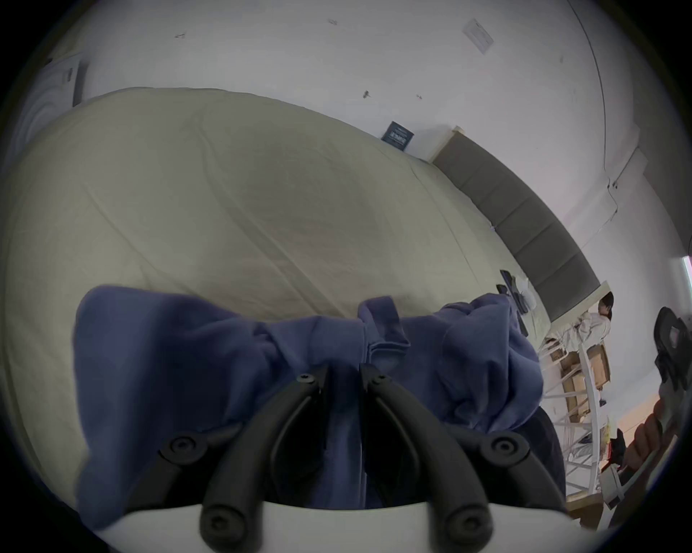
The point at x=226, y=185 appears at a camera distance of 18.9 centimetres.
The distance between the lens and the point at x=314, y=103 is 75.3 centimetres.
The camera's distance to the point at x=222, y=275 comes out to 13.7 centimetres.
